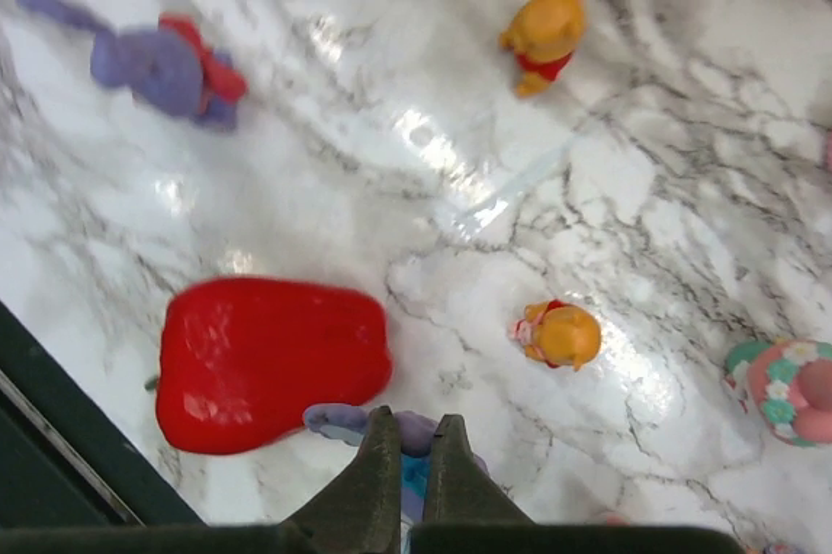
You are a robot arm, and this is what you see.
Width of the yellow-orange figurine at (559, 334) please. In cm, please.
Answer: 2.6
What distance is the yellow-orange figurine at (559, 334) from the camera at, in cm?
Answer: 22.3
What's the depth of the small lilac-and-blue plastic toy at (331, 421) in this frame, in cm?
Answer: 16.2
